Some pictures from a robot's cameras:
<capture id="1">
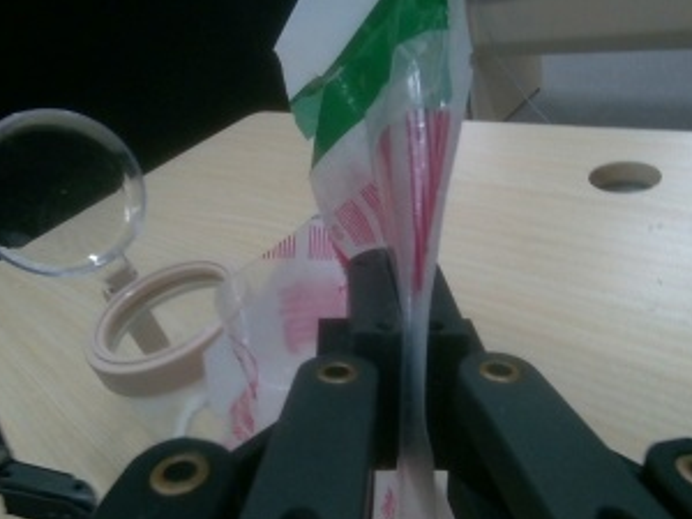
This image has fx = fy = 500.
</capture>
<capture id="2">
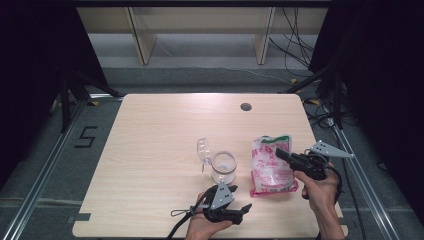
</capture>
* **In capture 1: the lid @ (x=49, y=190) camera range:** 24.3 centimetres
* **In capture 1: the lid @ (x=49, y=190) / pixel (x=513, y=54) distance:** 171.0 centimetres
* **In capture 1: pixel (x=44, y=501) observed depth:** 18.8 centimetres
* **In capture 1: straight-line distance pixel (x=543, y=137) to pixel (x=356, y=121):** 40.2 centimetres
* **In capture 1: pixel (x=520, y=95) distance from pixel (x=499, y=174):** 172.4 centimetres
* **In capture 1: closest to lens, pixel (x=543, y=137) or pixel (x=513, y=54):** Pixel (x=543, y=137)
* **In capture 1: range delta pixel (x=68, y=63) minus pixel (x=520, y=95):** -118.8 centimetres
